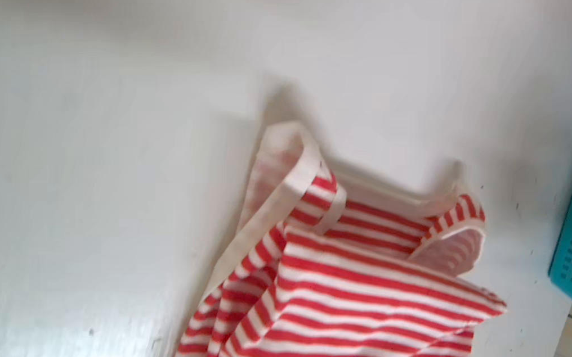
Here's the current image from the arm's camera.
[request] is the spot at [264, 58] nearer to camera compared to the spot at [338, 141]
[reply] Yes
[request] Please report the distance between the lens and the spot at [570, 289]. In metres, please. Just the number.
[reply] 0.427
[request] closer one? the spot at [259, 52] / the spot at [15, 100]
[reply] spot at [15, 100]
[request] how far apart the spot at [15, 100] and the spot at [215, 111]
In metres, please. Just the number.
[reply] 0.069
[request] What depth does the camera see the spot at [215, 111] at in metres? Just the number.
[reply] 0.176
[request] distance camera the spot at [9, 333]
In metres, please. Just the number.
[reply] 0.155
